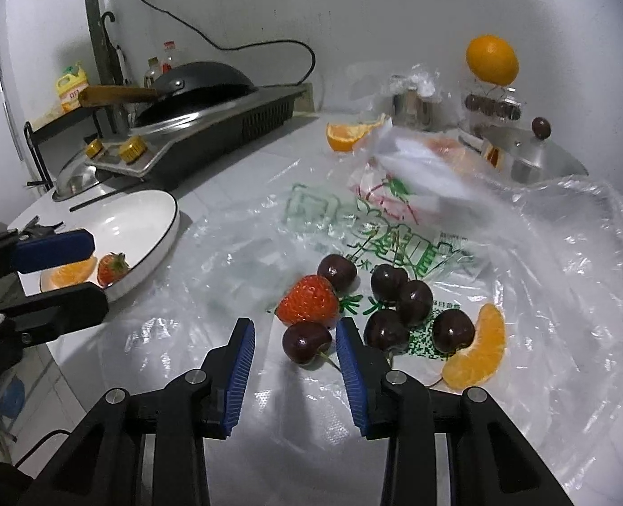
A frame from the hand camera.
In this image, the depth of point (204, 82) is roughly 17.5 inches.
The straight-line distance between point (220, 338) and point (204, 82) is 19.9 inches.
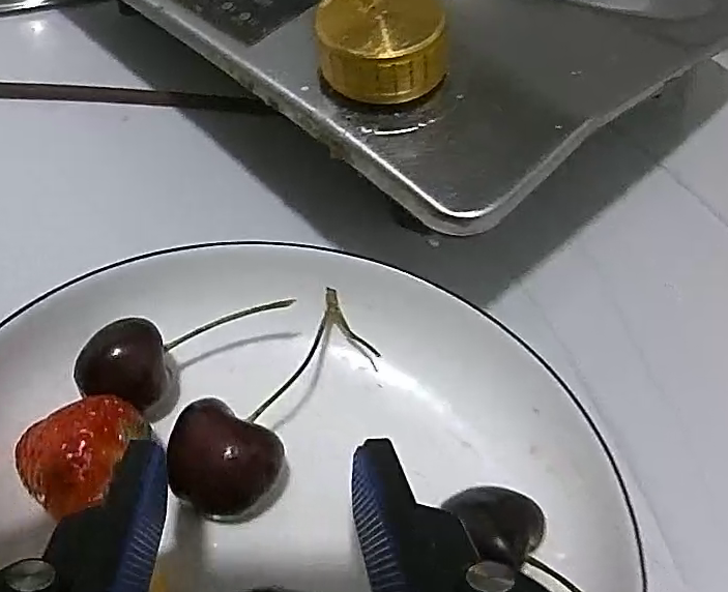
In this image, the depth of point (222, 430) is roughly 5.7 inches.
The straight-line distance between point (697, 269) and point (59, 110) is 12.0 inches.
